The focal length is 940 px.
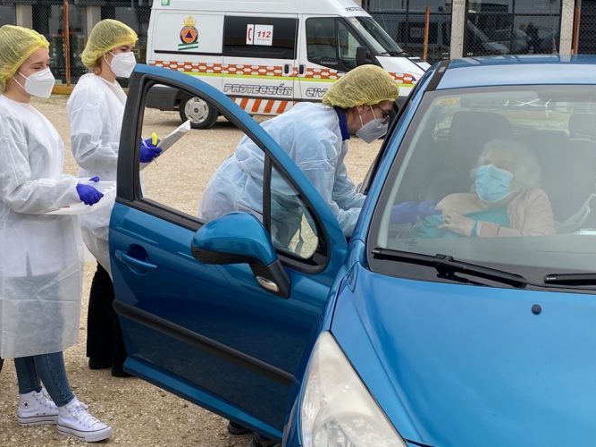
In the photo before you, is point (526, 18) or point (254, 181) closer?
point (254, 181)

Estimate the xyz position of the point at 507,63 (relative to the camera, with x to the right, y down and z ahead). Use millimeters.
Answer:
(749, -569, 3363)

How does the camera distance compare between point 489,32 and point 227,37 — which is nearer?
point 227,37

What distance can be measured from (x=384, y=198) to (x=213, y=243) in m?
0.52

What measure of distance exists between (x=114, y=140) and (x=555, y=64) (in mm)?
2190

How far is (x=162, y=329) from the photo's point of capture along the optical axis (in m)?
3.38

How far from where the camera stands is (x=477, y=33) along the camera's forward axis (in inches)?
801

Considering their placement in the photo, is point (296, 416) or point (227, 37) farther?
point (227, 37)

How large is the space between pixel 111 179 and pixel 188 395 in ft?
4.93

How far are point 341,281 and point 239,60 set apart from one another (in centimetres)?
1309

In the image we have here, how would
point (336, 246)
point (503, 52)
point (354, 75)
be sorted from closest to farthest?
point (336, 246) → point (354, 75) → point (503, 52)

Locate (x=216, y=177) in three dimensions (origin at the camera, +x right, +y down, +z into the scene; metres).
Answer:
(-0.32, -0.18, 3.76)

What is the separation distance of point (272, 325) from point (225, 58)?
12.7m

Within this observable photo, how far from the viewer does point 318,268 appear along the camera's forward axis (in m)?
3.02

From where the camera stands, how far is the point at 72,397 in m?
4.01

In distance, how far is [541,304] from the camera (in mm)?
2255

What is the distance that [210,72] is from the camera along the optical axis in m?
15.4

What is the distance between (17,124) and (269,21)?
11.8 meters

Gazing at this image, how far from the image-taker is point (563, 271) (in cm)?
244

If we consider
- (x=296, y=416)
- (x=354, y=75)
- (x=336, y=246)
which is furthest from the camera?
(x=354, y=75)

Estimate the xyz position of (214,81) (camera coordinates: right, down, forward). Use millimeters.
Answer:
(-1354, -2307, 15406)

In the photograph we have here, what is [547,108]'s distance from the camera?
9.76ft

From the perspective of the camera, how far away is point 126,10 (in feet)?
71.5
